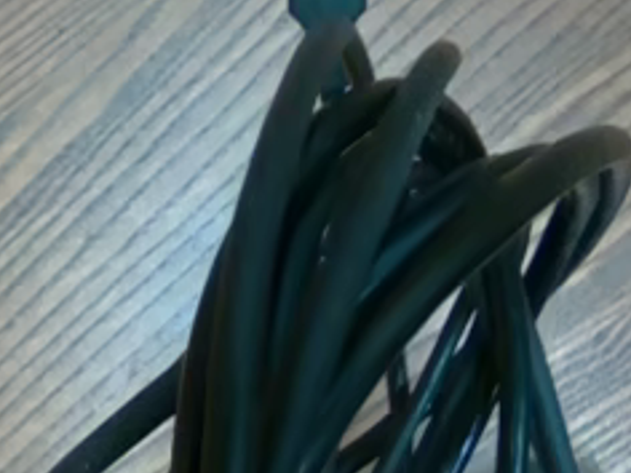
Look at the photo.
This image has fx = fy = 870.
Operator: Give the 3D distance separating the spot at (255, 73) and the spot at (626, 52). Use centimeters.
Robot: Approximately 13.2 cm
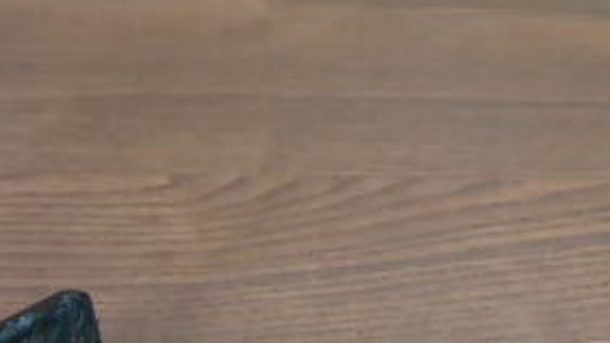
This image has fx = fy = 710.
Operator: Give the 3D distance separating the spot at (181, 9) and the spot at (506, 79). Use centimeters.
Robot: Approximately 27.1 cm
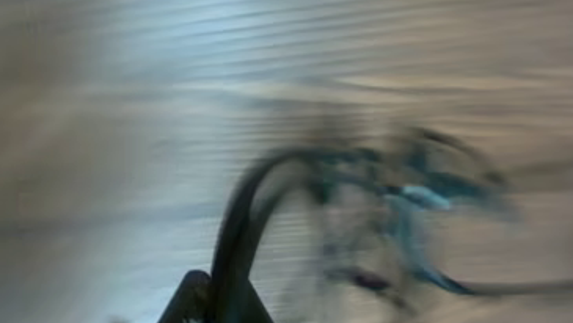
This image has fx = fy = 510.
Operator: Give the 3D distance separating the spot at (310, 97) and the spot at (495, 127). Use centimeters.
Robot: Approximately 13.8 cm
